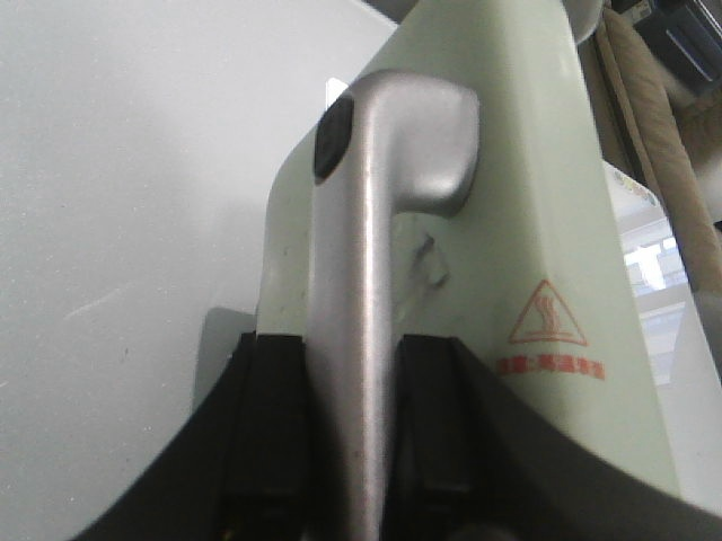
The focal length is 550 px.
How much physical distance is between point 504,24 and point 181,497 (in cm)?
13.2

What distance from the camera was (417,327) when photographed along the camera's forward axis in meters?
0.138

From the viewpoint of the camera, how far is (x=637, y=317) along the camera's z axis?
0.124 metres

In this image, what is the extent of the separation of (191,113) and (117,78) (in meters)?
0.048

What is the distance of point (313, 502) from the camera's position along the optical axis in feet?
0.294

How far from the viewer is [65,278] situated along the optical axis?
0.281 m

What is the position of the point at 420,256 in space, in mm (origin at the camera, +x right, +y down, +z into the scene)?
(15, 3, 144)

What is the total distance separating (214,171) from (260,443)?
30.5cm

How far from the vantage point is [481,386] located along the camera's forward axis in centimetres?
9.1

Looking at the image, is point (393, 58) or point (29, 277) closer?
point (393, 58)

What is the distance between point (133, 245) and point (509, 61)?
0.241 metres

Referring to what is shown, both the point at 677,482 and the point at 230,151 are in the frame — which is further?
the point at 230,151

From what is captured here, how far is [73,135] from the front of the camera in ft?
1.014

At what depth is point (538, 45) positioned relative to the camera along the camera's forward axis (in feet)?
0.482

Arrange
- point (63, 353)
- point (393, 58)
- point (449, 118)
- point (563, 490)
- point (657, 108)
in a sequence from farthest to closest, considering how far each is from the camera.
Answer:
point (657, 108), point (63, 353), point (393, 58), point (449, 118), point (563, 490)

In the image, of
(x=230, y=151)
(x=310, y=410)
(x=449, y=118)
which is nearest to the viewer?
(x=310, y=410)

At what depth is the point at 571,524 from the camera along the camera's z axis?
0.062m

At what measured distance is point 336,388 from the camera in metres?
0.095

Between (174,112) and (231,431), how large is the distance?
31.6cm

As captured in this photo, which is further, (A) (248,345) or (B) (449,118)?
(B) (449,118)

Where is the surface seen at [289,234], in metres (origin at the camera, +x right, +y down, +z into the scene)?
(-0.028, -0.004, 0.213)

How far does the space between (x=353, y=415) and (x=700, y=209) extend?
1441 millimetres

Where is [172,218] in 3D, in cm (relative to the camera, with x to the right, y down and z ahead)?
(-11.4, -1.6, 33.2)
